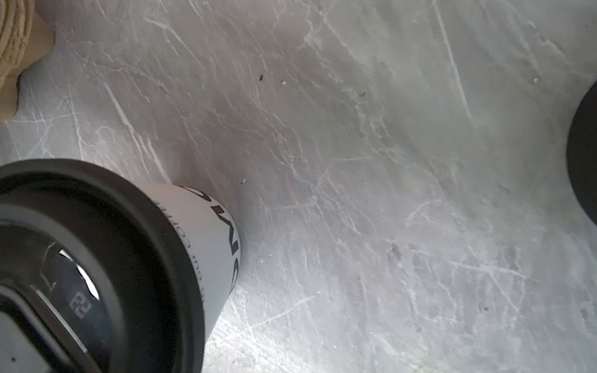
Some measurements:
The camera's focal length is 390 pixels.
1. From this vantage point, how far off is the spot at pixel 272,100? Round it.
Roughly 20 cm.
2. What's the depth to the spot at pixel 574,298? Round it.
Roughly 20 cm.
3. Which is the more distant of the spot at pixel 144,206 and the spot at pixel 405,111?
The spot at pixel 405,111.
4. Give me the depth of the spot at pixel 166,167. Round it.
Roughly 21 cm.
